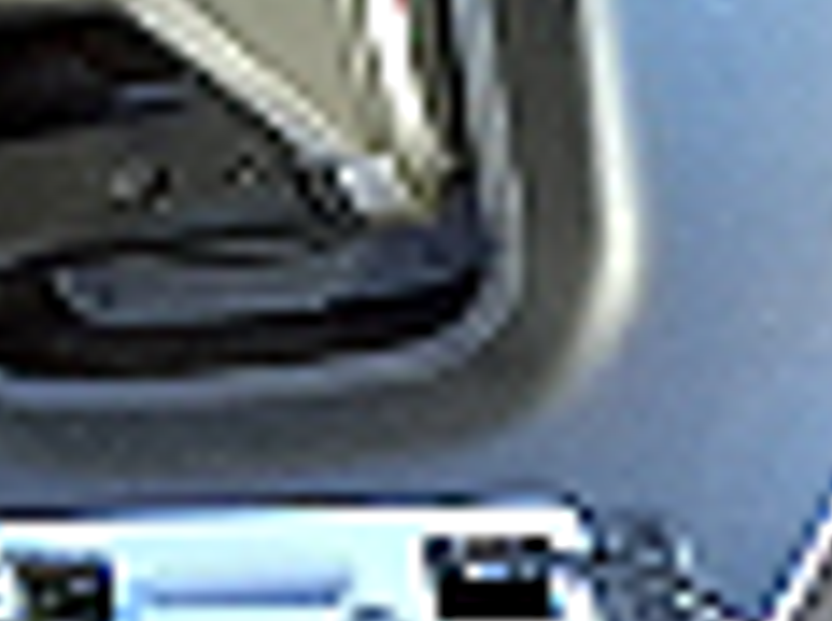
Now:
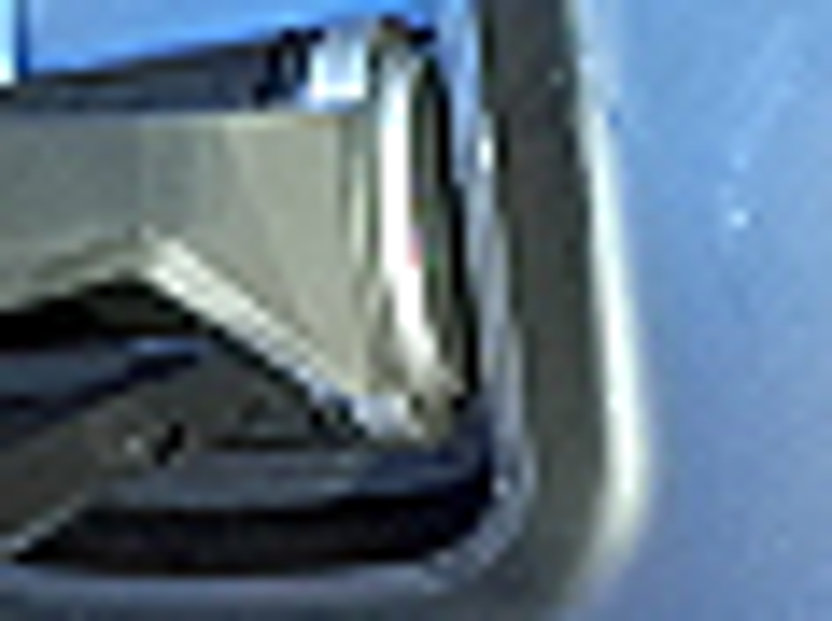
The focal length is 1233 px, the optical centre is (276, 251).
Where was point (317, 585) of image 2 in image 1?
[302, 371]
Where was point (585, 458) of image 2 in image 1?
[577, 234]
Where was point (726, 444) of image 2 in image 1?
[714, 216]
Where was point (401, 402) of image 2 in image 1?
[387, 163]
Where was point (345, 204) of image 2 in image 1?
out of view
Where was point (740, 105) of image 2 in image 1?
out of view
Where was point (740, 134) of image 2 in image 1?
out of view
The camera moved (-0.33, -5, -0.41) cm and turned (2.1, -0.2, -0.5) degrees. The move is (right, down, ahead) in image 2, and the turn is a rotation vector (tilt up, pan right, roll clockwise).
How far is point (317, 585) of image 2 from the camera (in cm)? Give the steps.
Match in image 1: (302, 371)
Lens distortion: small
Corrected for the turn = (302, 371) rotated by (-2.1, 0.2, 0.5) degrees = (305, 417)
Parallax in y = 417 - 585 = -168 px
Pixels from centre = 417 - 251 = 166 px
Depth = (focal length × move down - pixels from centre × move ahead) / parallax = (1233 × (-5) - 166 × (-0.41)) / (-168) = (-6165 - (-68.06)) / (-168) = -6096.94 / (-168) = 36.3 cm
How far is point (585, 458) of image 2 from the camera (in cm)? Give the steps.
Match in image 1: (577, 234)
Lens distortion: small
Corrected for the turn = (577, 234) rotated by (-2.1, 0.2, 0.5) degrees = (582, 282)
Parallax in y = 282 - 458 = -176 px
Pixels from centre = 282 - 251 = 31 px
Depth = (focal length × move down - pixels from centre × move ahead) / parallax = (1233 × (-5) - 31 × (-0.41)) / (-176) = (-6165 - (-12.71)) / (-176) = -6152.29 / (-176) = 35.0 cm
